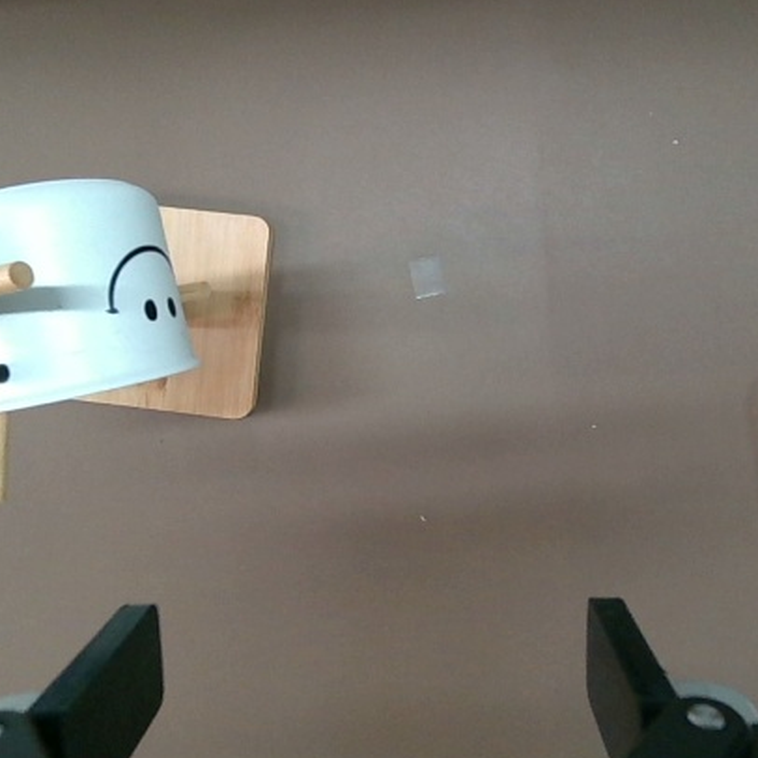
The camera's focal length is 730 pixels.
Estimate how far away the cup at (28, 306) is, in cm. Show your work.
True size ≈ 8.8 cm
Endpoints: (1, 189), (51, 401)
Size in pixels = √((51 − 1)² + (401 − 189)²) = 218 px
Distance = focal length × true size ÷ size in pixels = 730 × 8.8 ÷ 218 = 29.5 cm
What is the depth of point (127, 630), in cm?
13.6
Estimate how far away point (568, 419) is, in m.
0.566
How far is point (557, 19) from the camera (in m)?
0.551
